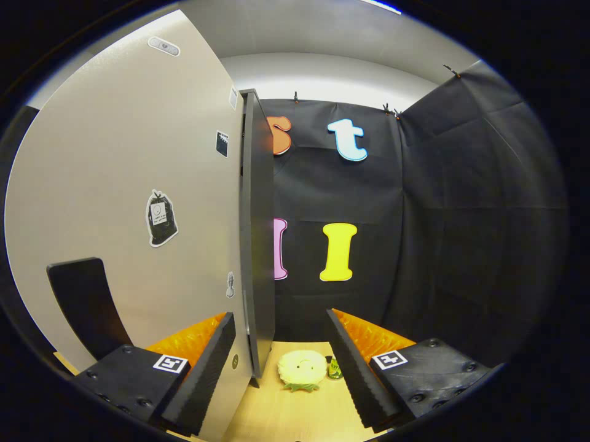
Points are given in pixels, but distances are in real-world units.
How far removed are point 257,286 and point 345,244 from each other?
1.861 ft

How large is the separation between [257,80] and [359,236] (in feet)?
4.033

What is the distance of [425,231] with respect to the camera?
770mm

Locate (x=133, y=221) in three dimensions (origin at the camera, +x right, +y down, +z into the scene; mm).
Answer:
(-130, -1, 125)

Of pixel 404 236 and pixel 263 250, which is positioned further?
pixel 404 236

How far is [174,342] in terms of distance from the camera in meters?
0.076

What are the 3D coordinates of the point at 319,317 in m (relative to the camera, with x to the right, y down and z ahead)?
(0.131, 0.538, 0.880)

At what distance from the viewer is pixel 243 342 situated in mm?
353

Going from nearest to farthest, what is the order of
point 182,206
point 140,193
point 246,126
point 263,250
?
point 140,193 → point 182,206 → point 246,126 → point 263,250

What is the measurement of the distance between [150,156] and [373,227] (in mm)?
899

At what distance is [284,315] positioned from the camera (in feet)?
2.859

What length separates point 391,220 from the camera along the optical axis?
88.2 cm

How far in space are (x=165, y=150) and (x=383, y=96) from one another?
4.416 feet

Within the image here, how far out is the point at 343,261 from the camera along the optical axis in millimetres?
885

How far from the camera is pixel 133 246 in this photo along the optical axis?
0.123 m

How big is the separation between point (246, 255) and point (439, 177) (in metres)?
0.851

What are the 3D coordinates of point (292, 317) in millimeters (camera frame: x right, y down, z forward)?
(-6, 537, 873)

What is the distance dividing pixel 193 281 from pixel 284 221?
26.99 inches

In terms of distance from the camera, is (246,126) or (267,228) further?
(267,228)

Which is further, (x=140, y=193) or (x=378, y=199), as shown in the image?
(x=378, y=199)

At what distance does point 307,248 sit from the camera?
0.885 m

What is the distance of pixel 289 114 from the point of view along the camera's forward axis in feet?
2.945

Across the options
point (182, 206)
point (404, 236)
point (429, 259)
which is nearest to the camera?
point (182, 206)
